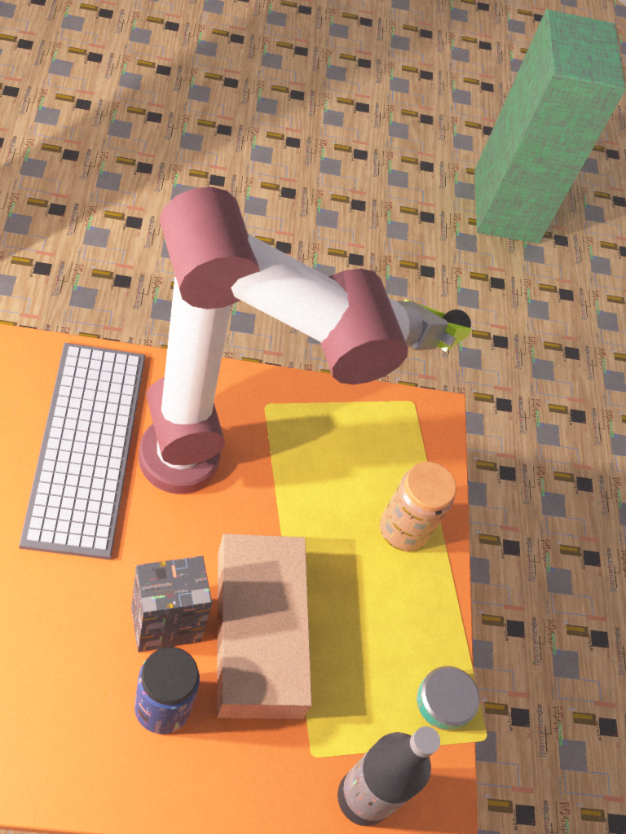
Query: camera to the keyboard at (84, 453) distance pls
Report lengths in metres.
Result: 1.6m
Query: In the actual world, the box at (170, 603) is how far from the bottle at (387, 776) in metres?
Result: 0.3m
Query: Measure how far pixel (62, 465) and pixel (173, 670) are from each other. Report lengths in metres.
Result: 0.4m
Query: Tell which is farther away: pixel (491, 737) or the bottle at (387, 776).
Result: pixel (491, 737)
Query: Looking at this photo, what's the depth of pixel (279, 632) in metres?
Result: 1.4m
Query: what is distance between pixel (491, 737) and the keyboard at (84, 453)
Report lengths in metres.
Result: 1.1m
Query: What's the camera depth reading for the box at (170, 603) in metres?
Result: 1.3m
